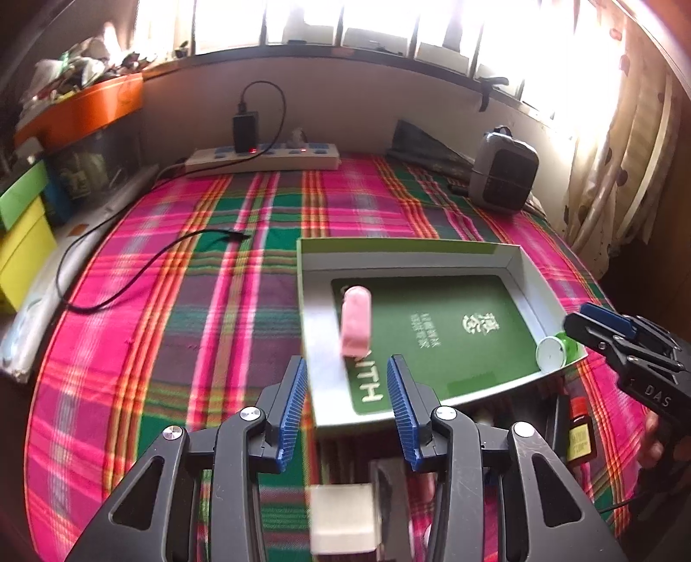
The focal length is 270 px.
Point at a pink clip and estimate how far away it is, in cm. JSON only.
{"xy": [356, 322], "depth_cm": 17.1}
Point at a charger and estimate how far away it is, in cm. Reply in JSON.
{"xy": [245, 132], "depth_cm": 34.5}
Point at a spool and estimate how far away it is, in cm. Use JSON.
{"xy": [555, 350], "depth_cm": 17.0}
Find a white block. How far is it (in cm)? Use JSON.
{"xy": [343, 515], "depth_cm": 9.8}
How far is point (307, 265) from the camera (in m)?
0.226
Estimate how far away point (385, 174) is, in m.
0.415
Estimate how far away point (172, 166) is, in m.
0.358
